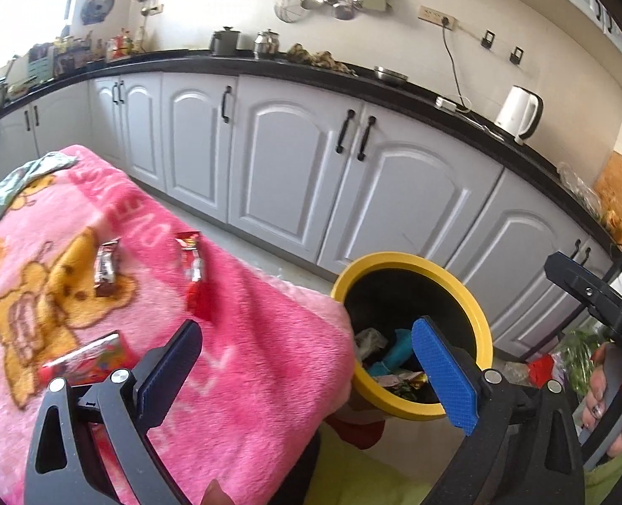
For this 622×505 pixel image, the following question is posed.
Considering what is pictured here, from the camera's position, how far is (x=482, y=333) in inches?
13.11

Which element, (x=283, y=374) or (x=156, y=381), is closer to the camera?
(x=156, y=381)

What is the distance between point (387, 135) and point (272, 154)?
14.04 inches

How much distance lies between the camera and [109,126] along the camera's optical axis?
1.00 meters

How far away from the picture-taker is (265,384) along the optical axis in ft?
0.59

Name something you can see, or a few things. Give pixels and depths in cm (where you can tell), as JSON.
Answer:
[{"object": "colourful flat packet", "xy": [88, 359]}, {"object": "red wrapper", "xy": [195, 275], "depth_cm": 22.8}, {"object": "brown wrapper", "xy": [108, 267], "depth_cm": 21.4}, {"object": "pink blanket", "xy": [237, 322], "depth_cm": 21.1}]

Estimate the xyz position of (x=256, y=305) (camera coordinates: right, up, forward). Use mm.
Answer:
(-51, -50, 237)

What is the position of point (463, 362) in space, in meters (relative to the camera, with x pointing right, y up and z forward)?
(0.055, -0.039, 0.075)

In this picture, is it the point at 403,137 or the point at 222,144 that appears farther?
the point at 222,144

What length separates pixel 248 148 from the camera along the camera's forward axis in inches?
30.68

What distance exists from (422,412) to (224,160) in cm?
91.1

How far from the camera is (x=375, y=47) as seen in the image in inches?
33.48

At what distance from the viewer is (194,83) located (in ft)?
2.27

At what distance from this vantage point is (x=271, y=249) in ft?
3.41

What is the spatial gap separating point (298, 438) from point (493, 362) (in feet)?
3.62

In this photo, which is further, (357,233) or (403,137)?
(357,233)

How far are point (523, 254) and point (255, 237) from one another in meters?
0.98

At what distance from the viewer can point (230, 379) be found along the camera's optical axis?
179 mm
